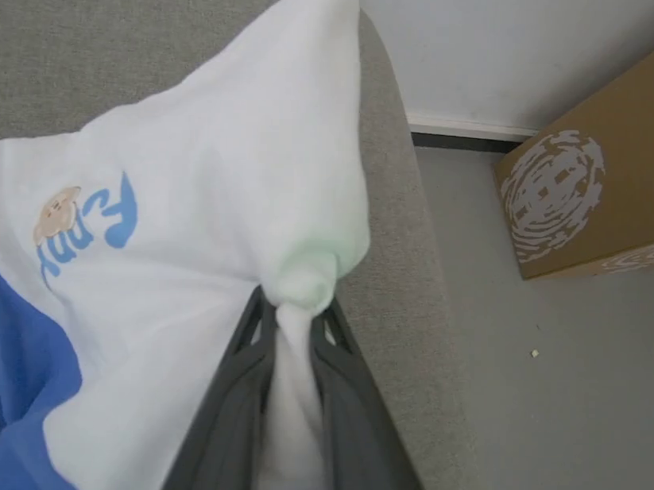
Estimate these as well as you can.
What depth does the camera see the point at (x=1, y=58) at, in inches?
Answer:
Roughly 8 inches from the viewpoint.
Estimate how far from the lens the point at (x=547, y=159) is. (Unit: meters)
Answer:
Maybe 0.69 meters.
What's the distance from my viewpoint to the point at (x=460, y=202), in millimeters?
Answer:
That's 760 millimeters.
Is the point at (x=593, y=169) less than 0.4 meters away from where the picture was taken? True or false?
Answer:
false
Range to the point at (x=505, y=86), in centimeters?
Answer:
The camera is 65 centimeters from the point at (x=505, y=86).
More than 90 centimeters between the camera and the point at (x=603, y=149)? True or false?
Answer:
false
